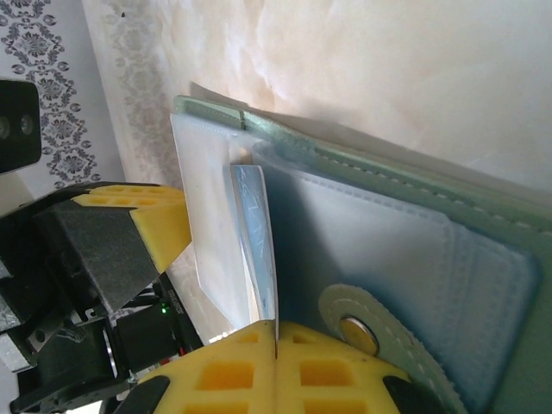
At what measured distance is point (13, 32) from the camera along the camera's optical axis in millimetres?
451

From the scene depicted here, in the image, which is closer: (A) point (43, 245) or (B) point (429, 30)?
(B) point (429, 30)

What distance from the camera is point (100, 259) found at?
0.532ft

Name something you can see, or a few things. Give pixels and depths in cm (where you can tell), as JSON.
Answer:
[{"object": "clear sleeve", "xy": [216, 216]}, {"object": "blue card", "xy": [257, 242], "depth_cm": 10.2}]

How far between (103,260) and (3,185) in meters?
0.065

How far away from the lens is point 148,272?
0.554ft

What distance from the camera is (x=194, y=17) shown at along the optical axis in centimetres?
12.9

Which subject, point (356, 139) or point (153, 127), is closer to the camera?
point (356, 139)

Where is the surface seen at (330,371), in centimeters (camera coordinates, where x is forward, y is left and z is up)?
(7.1, -1.1, -3.4)

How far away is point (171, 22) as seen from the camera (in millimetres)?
155

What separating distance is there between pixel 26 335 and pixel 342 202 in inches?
6.34

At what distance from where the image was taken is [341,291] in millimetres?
79

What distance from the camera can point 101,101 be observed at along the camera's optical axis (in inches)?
20.81

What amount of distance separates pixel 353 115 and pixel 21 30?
1.873 ft

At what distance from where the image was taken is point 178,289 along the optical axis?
0.365m

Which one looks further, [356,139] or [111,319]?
[111,319]

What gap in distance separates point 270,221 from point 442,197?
0.052 meters

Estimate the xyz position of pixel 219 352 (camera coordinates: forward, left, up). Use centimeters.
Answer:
(7.3, 1.2, -3.0)
